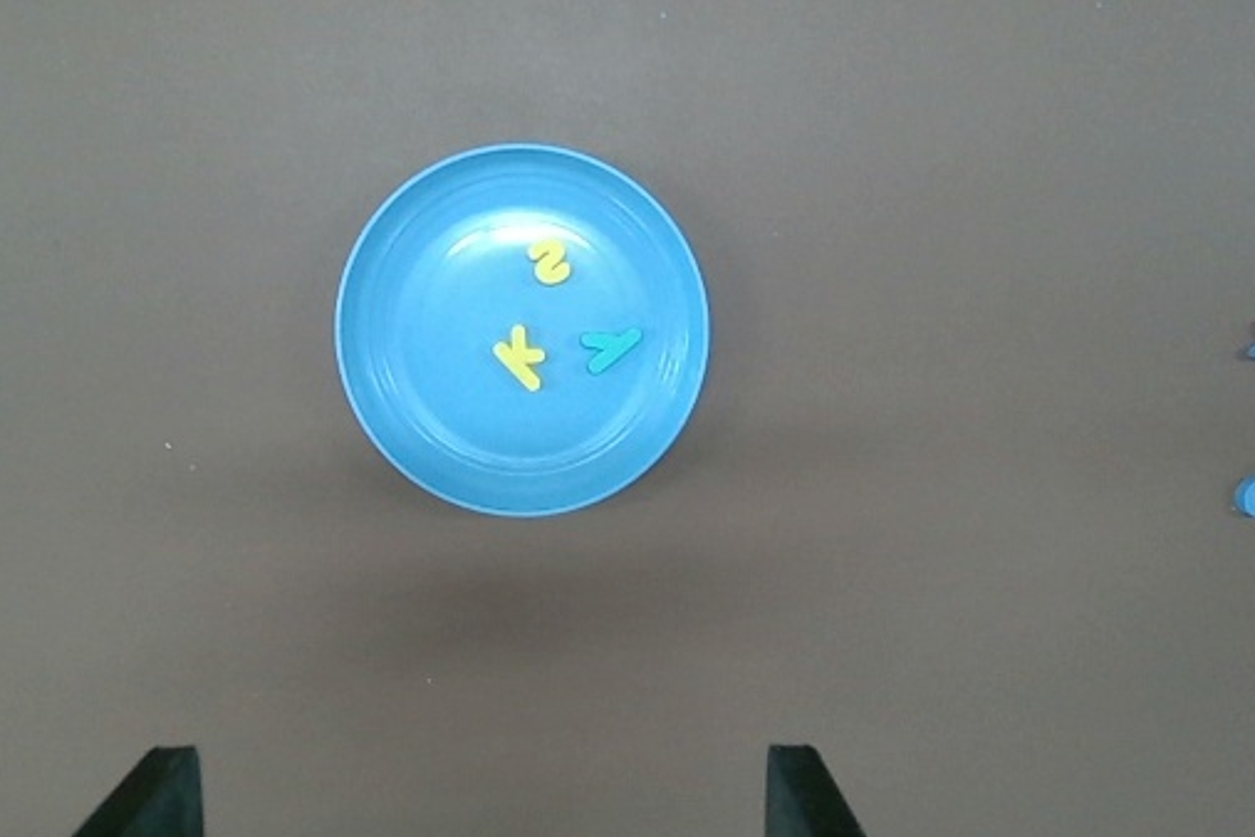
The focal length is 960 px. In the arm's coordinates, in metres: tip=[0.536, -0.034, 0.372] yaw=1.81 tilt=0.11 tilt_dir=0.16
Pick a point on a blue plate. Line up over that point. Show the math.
Blue plate: pixel (521, 305)
Where the gripper would land: (534, 388)
Offset right in the picture ≈ -0.007 m
Offset up in the picture ≈ 0.045 m
Picture right, in the arm's axes = (cos(yaw), sin(yaw)) = (cos(1.81), sin(1.81)) = (-0.237, 0.972)
Picture up, in the arm's axes = (-sin(yaw), cos(yaw)) = (-0.972, -0.237)
Move = offset right × picture right + offset up × picture up = -0.007 × (-0.237, 0.972) + 0.045 × (-0.972, -0.237) = (-0.042, -0.017) m
Goal = tip + move = (0.536, -0.034) + (-0.042, -0.017) = (0.494, -0.051) m
Length of the move = √((-0.042)² + (-0.017)²) = 0.045 m
Lined up before the move (within 0.02 m)? 0.045 ≥ 0.02, so no
